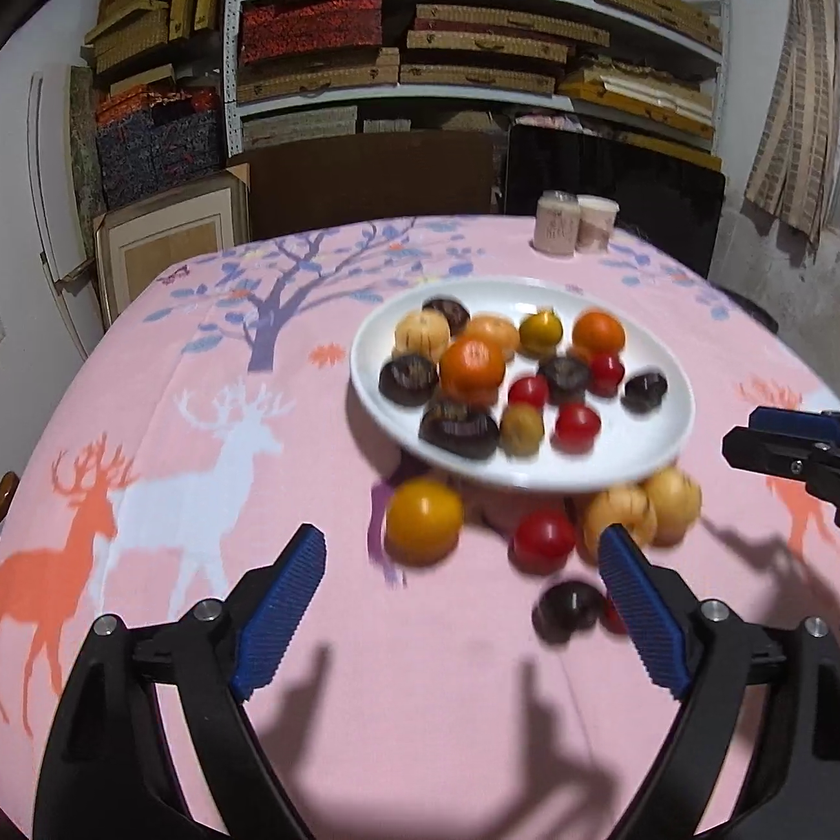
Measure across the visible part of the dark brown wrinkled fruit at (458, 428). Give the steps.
True size ≈ 4.5 cm
Opposite edges: (423, 417), (498, 442)
Size in the image = sqrt((498 - 423)^2 + (442 - 417)^2) = 79 px
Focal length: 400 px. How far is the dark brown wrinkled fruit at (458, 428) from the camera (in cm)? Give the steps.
Distance from the camera = focal length * true size / size in the image = 400 * 4.5 / 79 = 22.8 cm
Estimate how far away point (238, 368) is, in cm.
30.3
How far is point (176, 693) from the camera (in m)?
0.120
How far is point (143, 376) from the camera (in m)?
0.282
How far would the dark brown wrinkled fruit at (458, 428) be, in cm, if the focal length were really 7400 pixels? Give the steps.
Distance from the camera = focal length * true size / size in the image = 7400 * 4.5 / 79 = 421.5 cm
